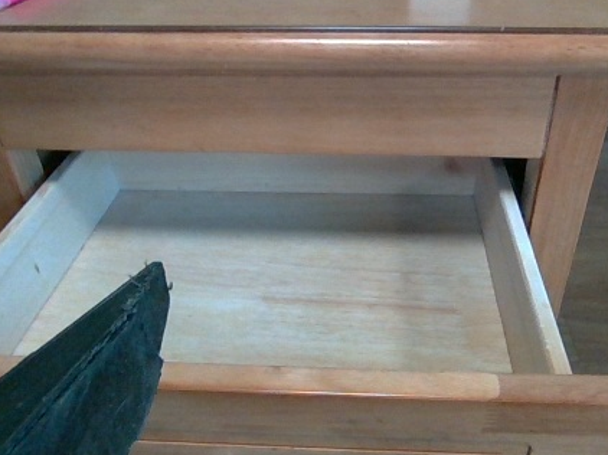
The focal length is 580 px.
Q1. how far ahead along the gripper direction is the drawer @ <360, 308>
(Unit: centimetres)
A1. 22.3 centimeters in the pointing direction.

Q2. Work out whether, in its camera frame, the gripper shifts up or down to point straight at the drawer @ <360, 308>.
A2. Should be down.

